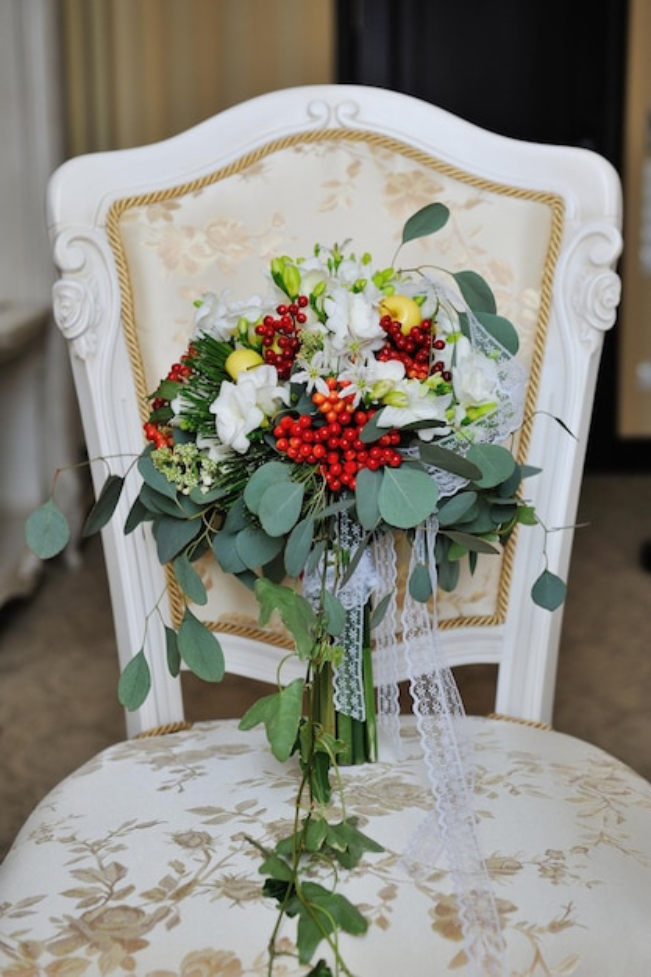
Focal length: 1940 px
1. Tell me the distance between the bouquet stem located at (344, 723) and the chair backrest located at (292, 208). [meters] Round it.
0.5 m
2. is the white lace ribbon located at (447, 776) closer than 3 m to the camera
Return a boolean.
true
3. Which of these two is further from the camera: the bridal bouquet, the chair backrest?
the chair backrest
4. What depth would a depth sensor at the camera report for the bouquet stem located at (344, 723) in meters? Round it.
1.5 m
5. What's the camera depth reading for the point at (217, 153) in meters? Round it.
1.7 m
